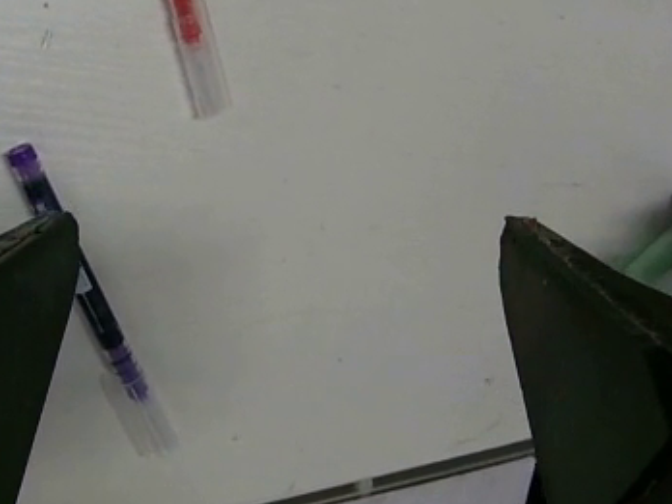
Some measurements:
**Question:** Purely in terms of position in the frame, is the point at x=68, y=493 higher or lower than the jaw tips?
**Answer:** Lower.

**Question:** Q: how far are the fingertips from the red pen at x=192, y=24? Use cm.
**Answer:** 15.6 centimeters.

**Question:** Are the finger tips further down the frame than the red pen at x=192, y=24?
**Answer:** Yes.

